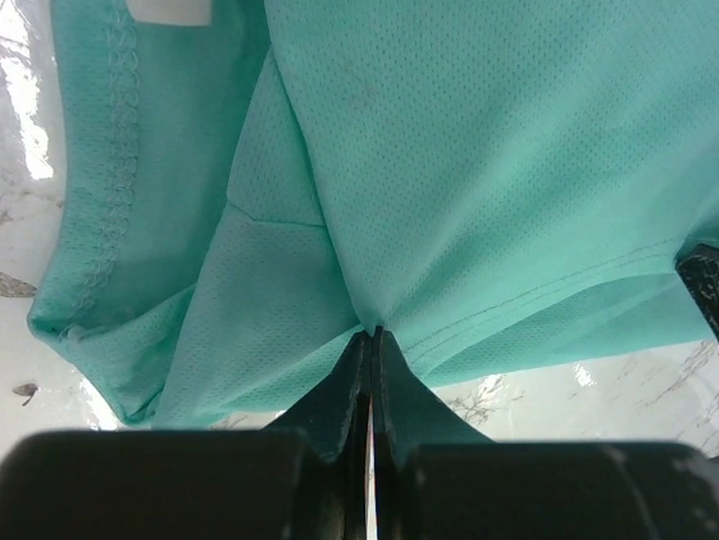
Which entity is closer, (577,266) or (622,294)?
(577,266)

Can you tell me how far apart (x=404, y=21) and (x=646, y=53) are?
0.066 m

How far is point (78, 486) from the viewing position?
0.032 metres

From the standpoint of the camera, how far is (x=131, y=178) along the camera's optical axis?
0.111 metres

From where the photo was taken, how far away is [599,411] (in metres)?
0.261

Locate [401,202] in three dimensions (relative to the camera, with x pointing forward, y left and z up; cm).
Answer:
(12.8, -1.1, 1.7)

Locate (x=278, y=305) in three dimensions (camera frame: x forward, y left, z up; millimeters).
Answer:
(135, 22, -10)

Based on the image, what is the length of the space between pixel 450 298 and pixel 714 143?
0.309 feet

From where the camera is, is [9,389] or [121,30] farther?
[9,389]

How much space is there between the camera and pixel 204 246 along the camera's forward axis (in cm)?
12.5

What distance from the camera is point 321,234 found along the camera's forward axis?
129 mm

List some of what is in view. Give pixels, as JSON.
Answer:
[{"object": "hem", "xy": [410, 352]}]

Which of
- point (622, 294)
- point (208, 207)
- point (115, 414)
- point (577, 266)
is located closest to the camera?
point (208, 207)

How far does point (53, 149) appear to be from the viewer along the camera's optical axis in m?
0.105

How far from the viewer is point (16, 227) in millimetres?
111

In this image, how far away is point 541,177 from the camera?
0.137m

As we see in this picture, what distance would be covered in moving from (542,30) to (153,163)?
9.1 cm

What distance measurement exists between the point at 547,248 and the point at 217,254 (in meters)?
0.099
